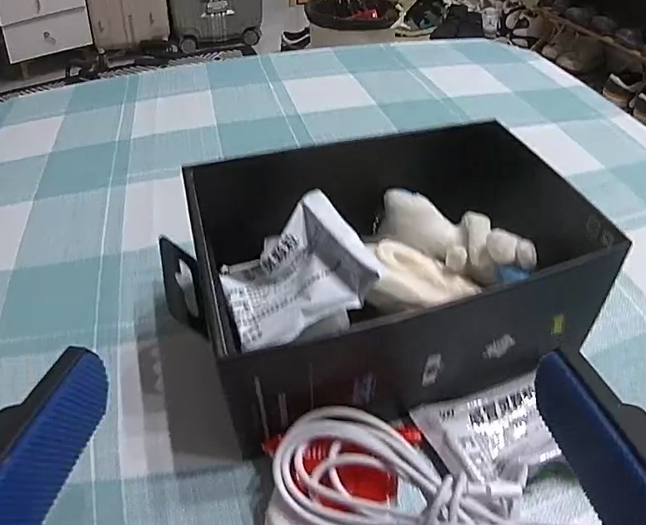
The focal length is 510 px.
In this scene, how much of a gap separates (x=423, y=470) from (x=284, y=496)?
0.159 ft

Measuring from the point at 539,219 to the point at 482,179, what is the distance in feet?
0.167

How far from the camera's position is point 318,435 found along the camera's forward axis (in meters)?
0.178

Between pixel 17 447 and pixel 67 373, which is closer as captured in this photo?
pixel 17 447

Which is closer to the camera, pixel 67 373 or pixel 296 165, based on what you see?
pixel 67 373

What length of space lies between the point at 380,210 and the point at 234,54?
5.407 ft

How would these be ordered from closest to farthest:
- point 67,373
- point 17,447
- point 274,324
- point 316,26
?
point 17,447 → point 67,373 → point 274,324 → point 316,26

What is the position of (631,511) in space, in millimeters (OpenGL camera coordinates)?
(52, -44, -69)

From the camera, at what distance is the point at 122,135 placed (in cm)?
41.4

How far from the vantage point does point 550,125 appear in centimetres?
42.8

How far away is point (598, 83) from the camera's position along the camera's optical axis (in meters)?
1.497

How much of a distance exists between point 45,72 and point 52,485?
2.015 meters

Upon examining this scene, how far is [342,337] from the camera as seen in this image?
16.6cm

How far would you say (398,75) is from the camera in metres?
0.505

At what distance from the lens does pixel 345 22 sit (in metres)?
1.155

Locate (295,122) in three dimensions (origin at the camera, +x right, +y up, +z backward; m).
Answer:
(-0.024, 0.119, -0.426)

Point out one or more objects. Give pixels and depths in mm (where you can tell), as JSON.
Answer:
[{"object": "white plush toy", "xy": [452, 232], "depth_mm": 268}, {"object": "silver sachet", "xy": [493, 432], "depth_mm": 204}, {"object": "black open box", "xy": [493, 340], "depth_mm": 199}, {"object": "grey sachet", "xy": [293, 282], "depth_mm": 234}, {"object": "teal checked cloth", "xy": [77, 190], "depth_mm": 352}, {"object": "tangled white cable", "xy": [410, 490]}]

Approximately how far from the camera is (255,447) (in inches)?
7.83
